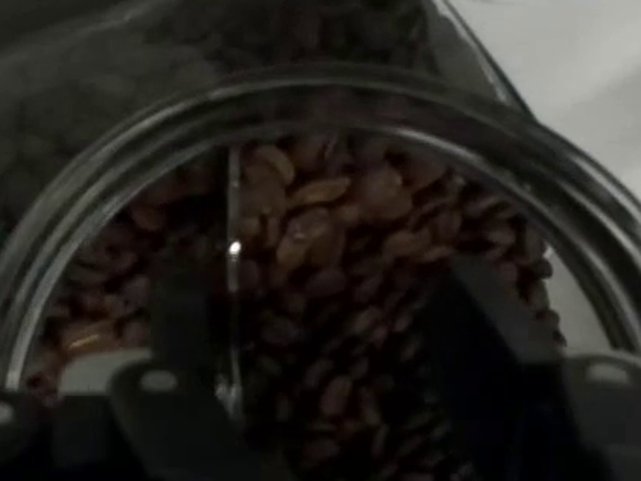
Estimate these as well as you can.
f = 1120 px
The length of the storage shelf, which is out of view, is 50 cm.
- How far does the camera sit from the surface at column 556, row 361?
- 13.9 cm
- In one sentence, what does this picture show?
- A dim close-up looks into a round, clear-rimmed container of brown beans, with dark gripper fingers in the foreground.
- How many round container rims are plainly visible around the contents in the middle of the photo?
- There is one round rim.
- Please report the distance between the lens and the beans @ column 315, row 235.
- 22.2 cm
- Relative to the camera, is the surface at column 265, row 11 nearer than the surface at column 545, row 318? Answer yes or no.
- Yes
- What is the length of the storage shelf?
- The storage shelf is 50 cm long.
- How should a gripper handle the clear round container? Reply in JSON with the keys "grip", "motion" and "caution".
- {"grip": "hold the sides or rim gently but firmly", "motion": "lift slowly and keep it upright", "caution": "avoid tipping it, as the contents could spill"}
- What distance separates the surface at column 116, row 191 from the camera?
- 17.1 cm
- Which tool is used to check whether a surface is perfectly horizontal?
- A spirit level
